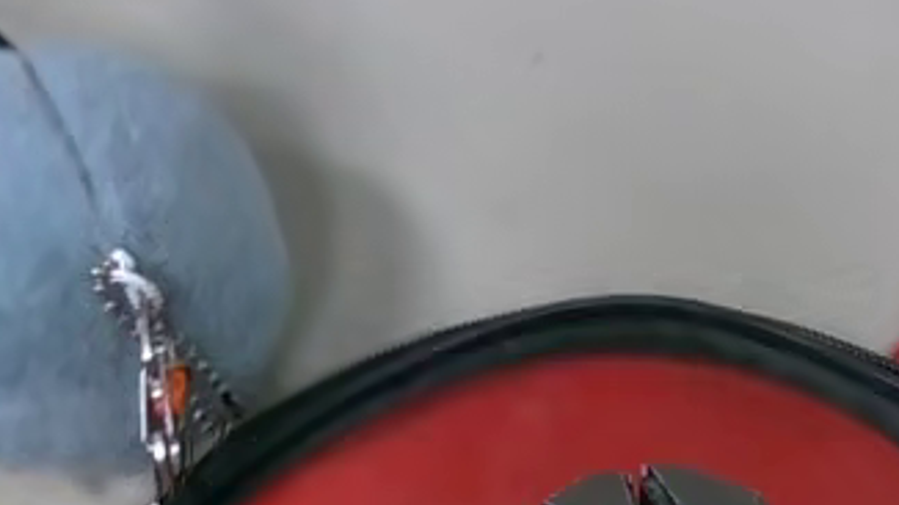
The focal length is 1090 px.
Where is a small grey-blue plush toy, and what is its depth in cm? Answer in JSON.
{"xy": [20, 164], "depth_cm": 18.4}
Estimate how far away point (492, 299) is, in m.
0.23
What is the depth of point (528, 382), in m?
0.20
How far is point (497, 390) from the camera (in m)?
0.20
